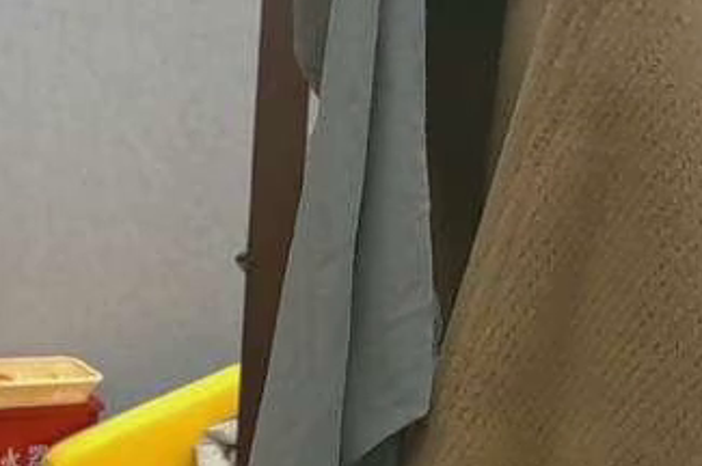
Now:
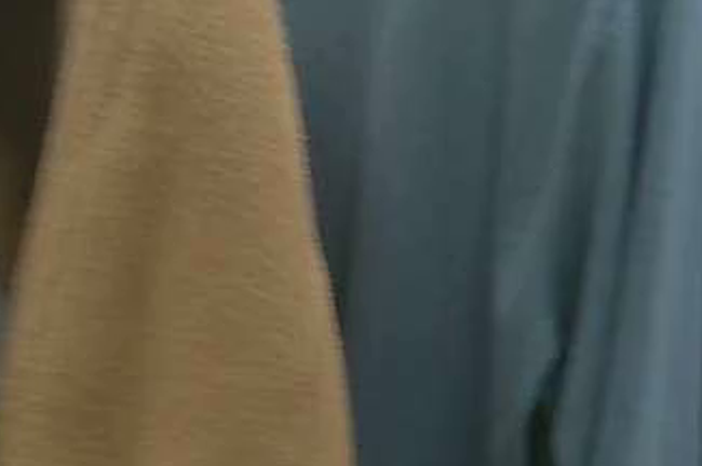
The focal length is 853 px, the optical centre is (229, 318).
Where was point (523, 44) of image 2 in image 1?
out of view
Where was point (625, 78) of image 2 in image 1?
out of view
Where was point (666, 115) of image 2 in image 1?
out of view
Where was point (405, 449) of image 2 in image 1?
out of view
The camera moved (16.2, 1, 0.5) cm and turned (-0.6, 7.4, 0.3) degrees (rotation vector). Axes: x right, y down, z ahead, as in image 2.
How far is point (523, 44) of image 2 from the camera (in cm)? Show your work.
Match in image 1: out of view, so can't triangulate
Depth by eye ≈ 43.6 cm
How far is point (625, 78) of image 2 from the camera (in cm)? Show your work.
Match in image 1: out of view, so can't triangulate
Depth by eye ≈ 39.3 cm
